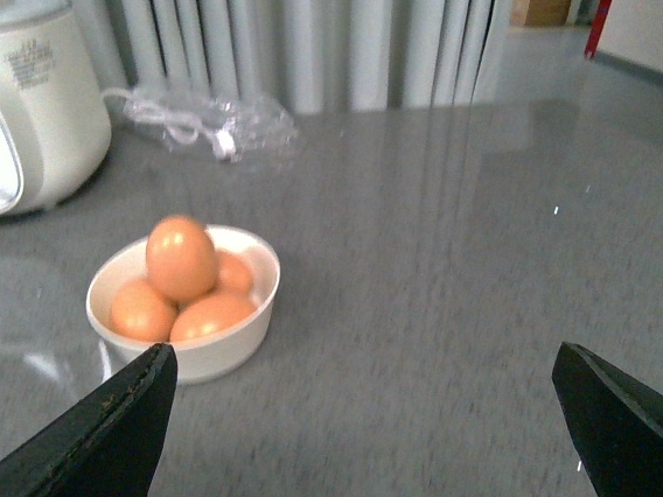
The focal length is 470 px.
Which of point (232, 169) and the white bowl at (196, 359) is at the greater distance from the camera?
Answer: point (232, 169)
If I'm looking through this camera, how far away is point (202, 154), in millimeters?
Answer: 571
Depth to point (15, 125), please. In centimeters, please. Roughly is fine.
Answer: 38
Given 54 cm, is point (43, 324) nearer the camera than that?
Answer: Yep
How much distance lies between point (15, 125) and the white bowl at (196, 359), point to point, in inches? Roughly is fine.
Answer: 11
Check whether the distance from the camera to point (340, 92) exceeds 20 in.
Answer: Yep
